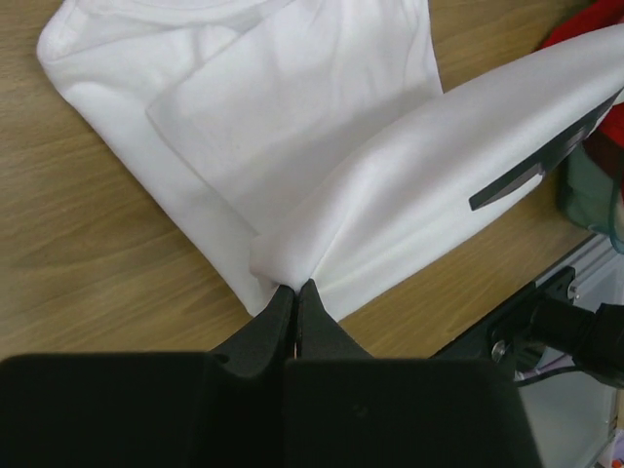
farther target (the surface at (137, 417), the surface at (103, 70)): The surface at (103, 70).
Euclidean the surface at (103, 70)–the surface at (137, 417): 0.217 metres.
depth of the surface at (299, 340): 0.087 metres.
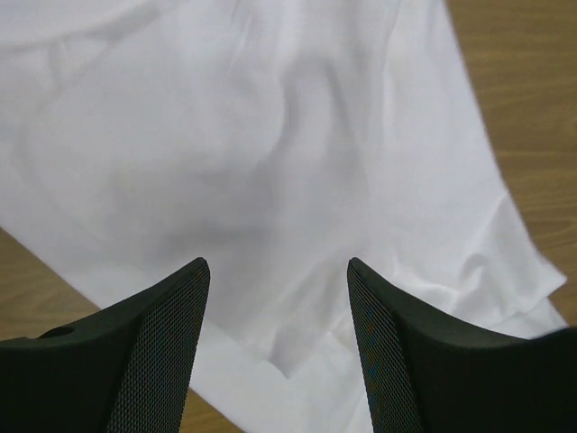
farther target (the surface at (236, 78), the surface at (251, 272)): The surface at (251, 272).
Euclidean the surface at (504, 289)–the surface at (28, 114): 0.316 metres.
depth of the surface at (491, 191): 0.237 metres.
